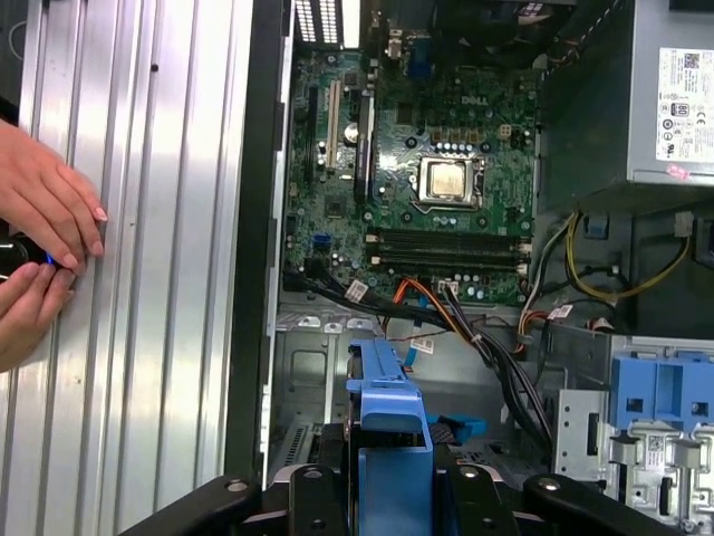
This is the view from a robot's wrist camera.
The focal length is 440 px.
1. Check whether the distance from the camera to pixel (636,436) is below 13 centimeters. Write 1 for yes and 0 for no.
0
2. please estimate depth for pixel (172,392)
Close to 45.6 centimeters.
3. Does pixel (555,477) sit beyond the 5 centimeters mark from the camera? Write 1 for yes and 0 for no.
1
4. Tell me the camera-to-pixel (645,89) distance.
About 30.1 centimeters.
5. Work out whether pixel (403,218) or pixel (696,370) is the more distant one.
Looks like pixel (403,218).
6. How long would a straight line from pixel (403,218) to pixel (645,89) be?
I get 21.8 centimeters.
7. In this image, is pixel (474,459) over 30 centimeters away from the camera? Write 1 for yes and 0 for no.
1
